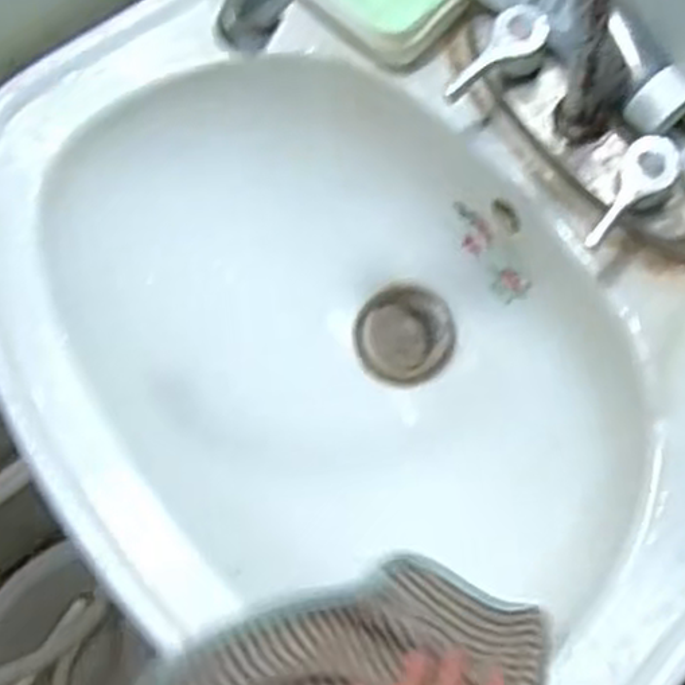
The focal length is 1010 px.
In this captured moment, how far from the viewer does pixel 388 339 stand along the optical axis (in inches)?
25.47

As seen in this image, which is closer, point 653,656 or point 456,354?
point 653,656

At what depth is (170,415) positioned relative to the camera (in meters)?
0.615

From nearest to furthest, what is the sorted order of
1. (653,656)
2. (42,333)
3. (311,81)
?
(653,656)
(42,333)
(311,81)

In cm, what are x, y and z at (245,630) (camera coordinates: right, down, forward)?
(-4.7, 14.2, 52.3)

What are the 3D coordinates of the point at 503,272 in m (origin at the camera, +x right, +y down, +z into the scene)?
(0.102, -0.045, 0.628)

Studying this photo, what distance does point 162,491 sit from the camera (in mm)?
597

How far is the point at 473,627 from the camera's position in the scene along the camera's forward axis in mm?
549

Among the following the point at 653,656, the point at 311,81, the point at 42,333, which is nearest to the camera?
the point at 653,656

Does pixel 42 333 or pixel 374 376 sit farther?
pixel 374 376

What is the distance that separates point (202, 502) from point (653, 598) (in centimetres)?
25.8

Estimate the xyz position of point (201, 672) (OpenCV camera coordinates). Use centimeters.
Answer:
(-6.6, 15.5, 50.2)

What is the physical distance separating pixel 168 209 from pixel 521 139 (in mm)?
222

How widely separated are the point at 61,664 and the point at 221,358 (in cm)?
67.9

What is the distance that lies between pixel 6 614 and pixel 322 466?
647mm

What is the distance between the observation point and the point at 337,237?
664 millimetres

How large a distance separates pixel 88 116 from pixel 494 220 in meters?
0.252

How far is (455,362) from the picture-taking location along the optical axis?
65.7cm

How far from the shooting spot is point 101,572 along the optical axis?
1.734 ft

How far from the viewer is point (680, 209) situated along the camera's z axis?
516 millimetres

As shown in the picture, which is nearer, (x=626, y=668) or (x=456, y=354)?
(x=626, y=668)

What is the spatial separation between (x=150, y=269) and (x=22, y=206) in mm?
83

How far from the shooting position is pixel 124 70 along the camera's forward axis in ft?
1.986
